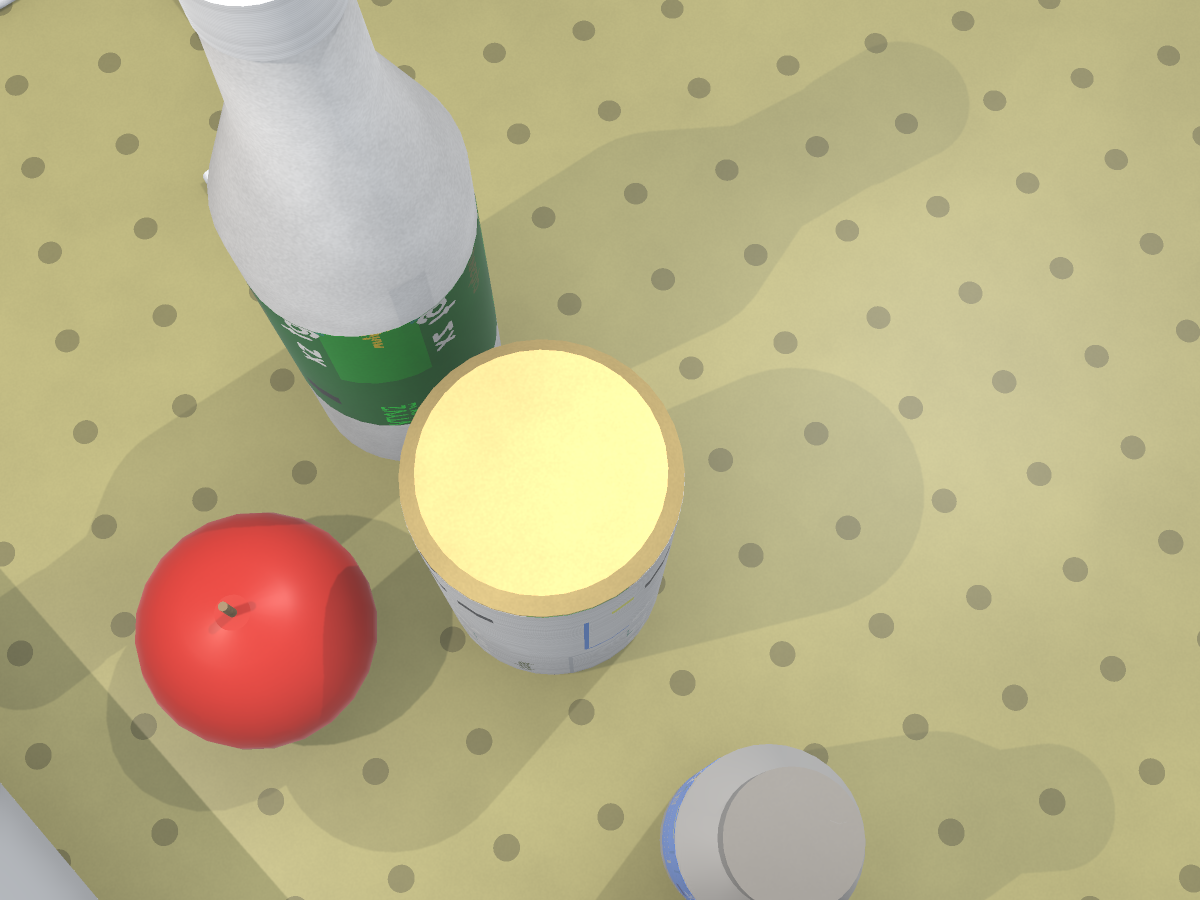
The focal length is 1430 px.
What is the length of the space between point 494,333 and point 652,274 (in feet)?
0.25

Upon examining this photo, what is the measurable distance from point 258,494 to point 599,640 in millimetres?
133

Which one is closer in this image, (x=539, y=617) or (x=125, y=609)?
(x=539, y=617)

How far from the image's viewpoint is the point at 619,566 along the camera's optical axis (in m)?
0.32

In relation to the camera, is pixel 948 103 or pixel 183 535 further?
pixel 948 103

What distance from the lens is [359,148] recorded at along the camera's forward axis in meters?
0.29

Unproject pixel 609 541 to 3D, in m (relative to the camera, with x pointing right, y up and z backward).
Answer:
(0.002, -0.021, -0.321)

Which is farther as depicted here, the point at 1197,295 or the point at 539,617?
the point at 1197,295

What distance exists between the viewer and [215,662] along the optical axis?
0.38 meters

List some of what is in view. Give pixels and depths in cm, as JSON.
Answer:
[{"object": "bottle", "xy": [764, 829], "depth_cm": 30.1}]

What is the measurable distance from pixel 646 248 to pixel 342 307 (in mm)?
170

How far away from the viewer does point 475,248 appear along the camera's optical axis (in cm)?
35.0

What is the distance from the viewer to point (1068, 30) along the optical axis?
0.49 meters

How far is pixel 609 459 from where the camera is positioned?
1.069 feet

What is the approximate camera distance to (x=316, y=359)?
0.36 meters

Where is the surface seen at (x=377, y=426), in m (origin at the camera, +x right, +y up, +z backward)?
(-0.065, 0.007, -0.415)

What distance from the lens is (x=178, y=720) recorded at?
1.277 feet

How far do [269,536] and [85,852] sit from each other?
116mm
